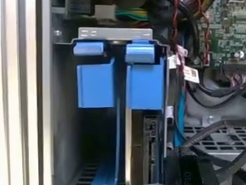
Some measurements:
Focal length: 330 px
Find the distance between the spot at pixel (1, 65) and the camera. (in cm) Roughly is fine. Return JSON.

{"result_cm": 36}

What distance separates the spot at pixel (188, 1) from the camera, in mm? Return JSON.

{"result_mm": 264}

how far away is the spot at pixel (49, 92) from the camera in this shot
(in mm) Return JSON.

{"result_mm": 192}

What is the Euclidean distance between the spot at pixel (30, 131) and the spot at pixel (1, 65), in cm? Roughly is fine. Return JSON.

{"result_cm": 8}

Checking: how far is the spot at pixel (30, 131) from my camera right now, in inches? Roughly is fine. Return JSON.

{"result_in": 15}

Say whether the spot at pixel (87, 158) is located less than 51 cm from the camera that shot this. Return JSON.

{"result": true}

